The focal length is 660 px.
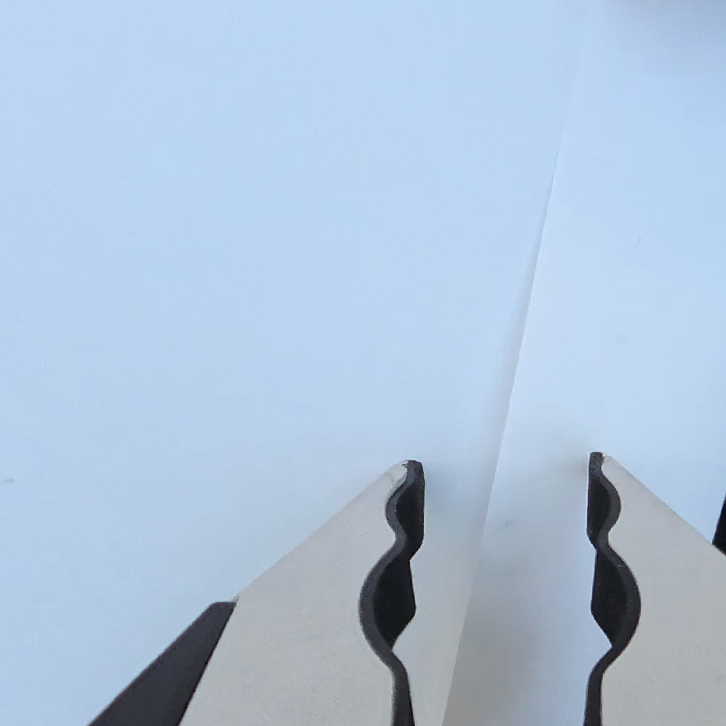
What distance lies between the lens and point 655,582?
85 millimetres

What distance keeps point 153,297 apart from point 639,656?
4.96 inches

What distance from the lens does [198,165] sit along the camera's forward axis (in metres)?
0.162

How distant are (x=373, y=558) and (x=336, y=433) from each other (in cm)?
5.8

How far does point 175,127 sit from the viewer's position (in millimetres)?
163

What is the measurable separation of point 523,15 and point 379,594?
0.131m

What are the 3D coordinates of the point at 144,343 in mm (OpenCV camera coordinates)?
(-44, -1, 160)

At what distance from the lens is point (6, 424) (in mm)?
160

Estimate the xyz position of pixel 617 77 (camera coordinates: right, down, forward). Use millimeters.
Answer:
(59, -62, 159)

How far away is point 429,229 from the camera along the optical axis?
15.9 cm

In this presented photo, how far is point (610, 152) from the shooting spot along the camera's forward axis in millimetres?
158

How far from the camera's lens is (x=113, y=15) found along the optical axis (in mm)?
165

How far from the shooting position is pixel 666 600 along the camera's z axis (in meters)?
0.081

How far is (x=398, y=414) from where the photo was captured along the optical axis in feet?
0.512

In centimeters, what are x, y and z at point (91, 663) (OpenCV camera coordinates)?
(-6.1, 7.0, 15.5)
